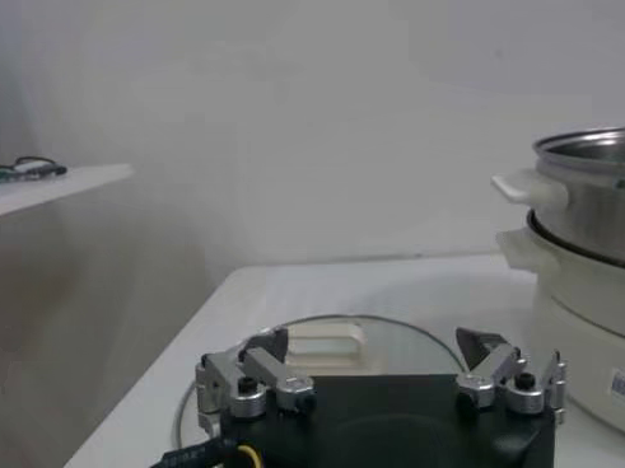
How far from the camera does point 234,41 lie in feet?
2.20

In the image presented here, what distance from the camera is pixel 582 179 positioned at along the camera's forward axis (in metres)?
0.29

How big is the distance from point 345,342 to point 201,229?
17.80 inches

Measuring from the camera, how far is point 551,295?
1.146 feet

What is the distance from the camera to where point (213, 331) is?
0.56 m

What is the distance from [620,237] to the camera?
267mm

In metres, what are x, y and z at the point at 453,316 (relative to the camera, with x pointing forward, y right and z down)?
(0.519, 0.181, 0.105)

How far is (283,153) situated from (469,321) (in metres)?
0.40

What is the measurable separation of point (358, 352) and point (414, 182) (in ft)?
1.22

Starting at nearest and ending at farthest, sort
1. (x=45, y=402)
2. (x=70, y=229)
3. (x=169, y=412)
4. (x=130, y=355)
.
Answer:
1. (x=169, y=412)
2. (x=70, y=229)
3. (x=130, y=355)
4. (x=45, y=402)

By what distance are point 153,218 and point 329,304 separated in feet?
1.25

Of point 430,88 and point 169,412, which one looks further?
point 430,88

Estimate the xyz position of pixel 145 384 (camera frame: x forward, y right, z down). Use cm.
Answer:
(46.8, -17.9, 16.3)

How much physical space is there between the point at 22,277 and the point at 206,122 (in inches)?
19.28

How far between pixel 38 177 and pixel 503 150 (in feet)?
2.20

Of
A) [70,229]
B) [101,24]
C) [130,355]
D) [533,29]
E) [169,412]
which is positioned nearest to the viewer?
[169,412]

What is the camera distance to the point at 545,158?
1.089 feet

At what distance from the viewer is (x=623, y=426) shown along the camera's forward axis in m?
0.29

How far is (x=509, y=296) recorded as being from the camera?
1.793 feet

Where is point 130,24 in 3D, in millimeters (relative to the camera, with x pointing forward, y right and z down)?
(689, -286, -330)

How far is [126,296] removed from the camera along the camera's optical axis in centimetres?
83.4

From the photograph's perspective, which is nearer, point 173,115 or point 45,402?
point 173,115

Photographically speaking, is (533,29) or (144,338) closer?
(533,29)
